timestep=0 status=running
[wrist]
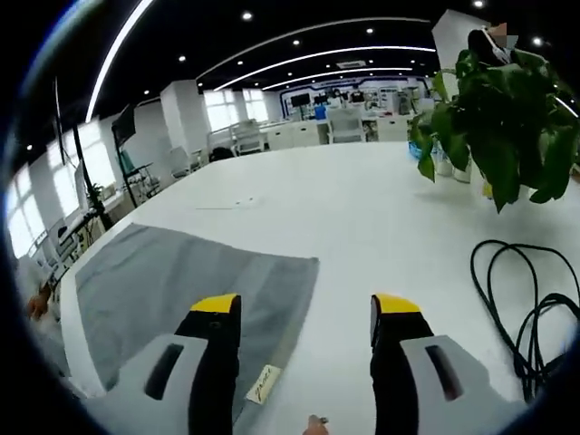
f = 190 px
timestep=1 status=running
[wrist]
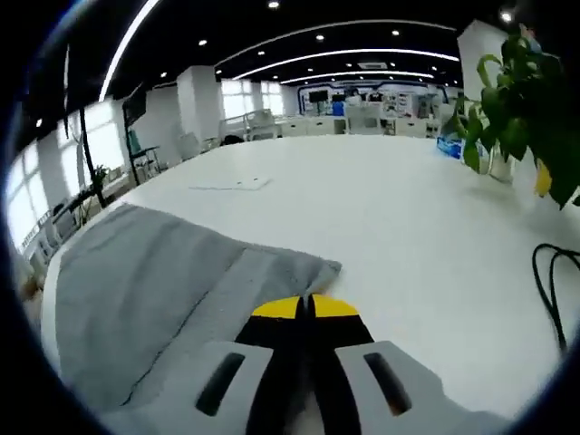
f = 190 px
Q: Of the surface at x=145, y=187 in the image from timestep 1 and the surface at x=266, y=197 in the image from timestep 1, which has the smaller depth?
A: The surface at x=266, y=197 in the image from timestep 1
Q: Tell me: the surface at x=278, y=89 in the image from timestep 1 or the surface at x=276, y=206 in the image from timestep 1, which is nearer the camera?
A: The surface at x=276, y=206 in the image from timestep 1
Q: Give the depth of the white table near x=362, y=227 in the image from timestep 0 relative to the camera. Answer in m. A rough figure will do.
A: 0.3 metres
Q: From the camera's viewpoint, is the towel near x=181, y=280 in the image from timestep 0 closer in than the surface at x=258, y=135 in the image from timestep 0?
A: Yes
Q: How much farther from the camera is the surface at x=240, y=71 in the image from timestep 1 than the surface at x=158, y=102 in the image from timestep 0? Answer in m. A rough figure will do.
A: 1.0 metres
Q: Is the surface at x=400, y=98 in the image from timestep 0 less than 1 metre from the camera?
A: No
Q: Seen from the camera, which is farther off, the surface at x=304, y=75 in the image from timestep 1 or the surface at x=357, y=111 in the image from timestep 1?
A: The surface at x=304, y=75 in the image from timestep 1
